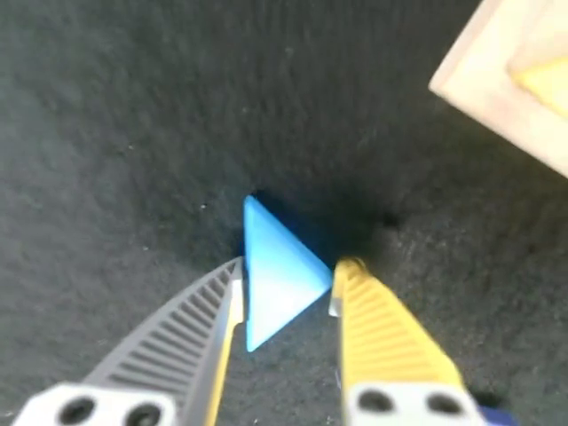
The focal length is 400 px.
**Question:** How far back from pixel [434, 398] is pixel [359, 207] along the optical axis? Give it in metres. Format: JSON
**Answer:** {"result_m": 0.034}

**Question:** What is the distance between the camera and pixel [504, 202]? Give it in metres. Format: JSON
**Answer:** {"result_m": 0.106}

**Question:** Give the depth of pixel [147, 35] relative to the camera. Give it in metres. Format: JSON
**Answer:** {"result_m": 0.092}

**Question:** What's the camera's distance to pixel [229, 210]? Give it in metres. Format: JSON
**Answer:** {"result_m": 0.111}

